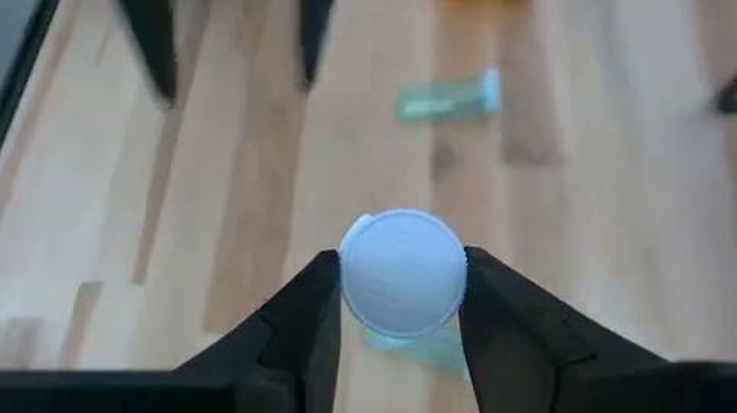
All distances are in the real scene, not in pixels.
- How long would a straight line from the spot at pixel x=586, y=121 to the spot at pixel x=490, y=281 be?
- About 27cm, straight-line.
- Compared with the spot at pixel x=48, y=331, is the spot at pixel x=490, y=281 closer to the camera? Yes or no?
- Yes.
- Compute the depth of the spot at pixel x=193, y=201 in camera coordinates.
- About 33cm from the camera.
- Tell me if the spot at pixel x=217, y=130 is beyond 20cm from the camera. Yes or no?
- Yes.
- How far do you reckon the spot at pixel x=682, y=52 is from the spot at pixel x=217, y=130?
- My estimate is 32cm.
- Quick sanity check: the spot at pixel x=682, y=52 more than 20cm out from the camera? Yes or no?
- Yes.
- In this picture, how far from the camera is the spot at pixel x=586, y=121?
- Approximately 32cm.
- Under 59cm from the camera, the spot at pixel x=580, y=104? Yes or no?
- Yes.
